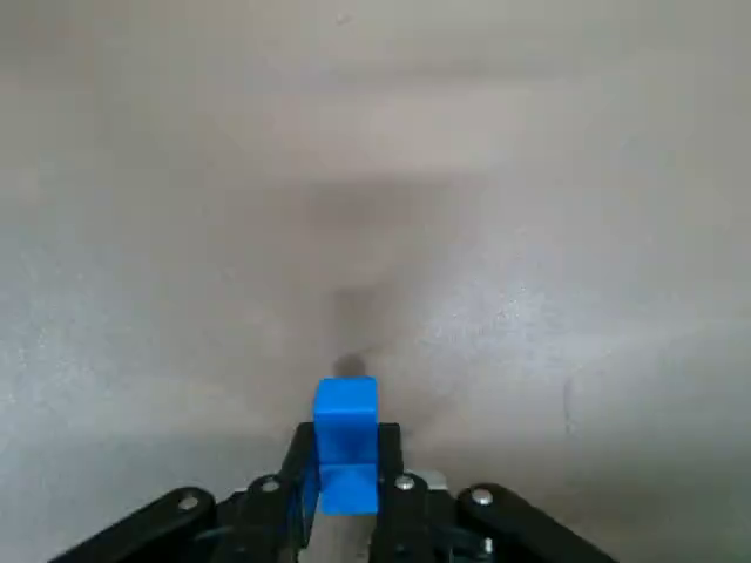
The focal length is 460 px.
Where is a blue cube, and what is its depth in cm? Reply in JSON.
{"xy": [346, 411], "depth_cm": 13.3}
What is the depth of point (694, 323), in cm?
16.4
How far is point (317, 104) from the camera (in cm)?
13.3
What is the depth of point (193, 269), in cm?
14.5
